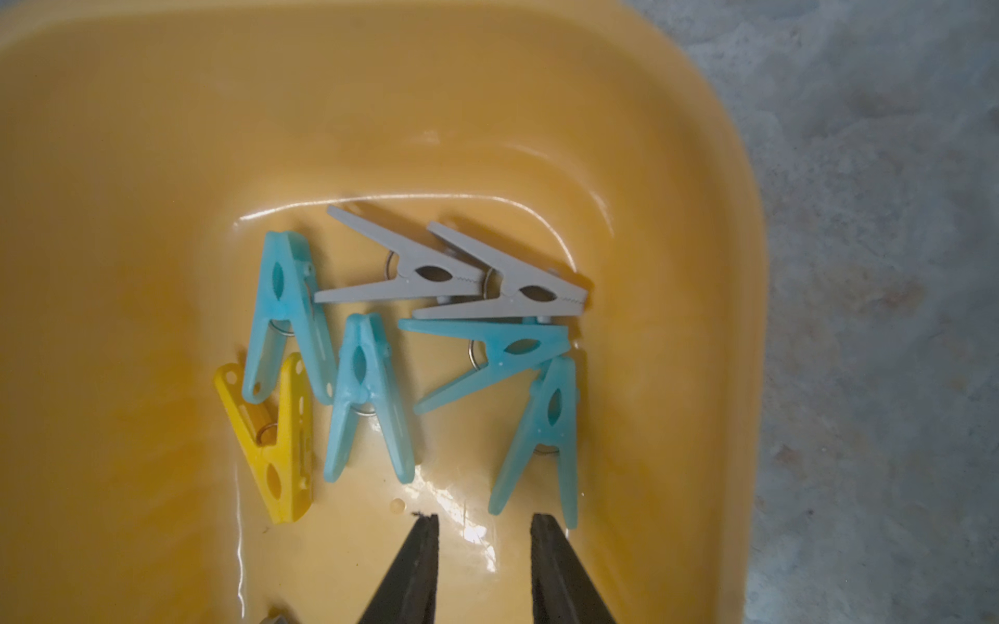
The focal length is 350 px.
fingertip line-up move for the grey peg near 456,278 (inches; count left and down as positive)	(+0, -2)
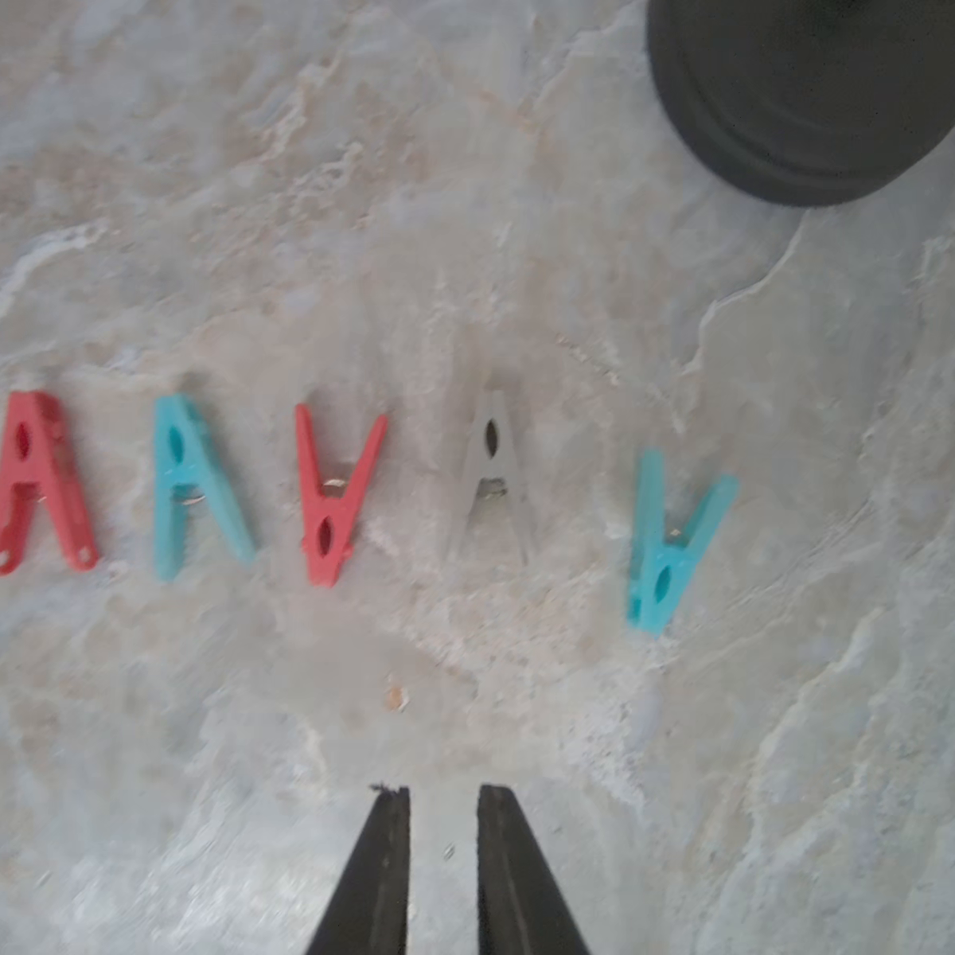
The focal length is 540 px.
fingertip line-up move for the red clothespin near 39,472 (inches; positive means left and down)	(+5, -1)
